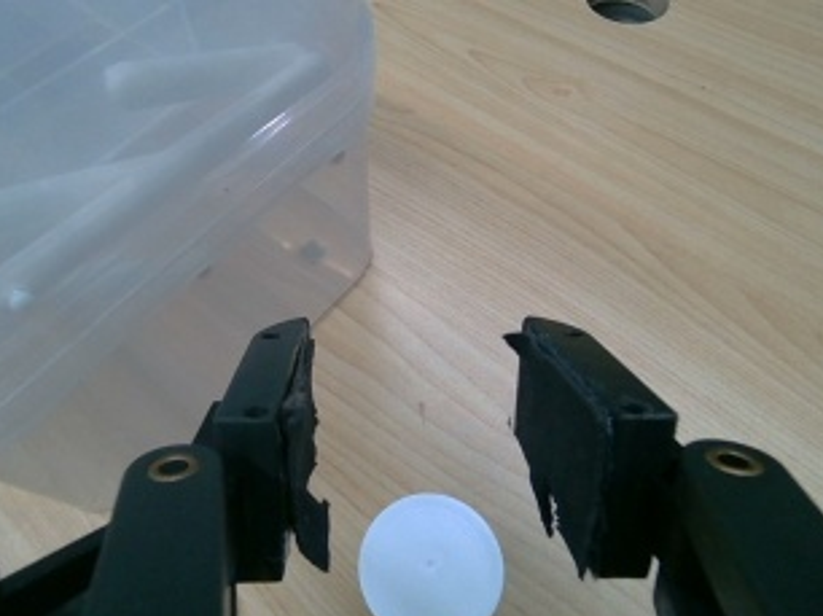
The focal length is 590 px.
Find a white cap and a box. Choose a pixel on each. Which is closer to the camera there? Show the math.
White cap: at (428, 547), depth ≈ 16.1 cm
Box: at (84, 192), depth ≈ 14.1 cm
Depths: 14.1 < 16.1
Answer: box
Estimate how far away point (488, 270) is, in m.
0.268
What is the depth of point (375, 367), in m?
0.248
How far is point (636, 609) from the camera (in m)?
0.199
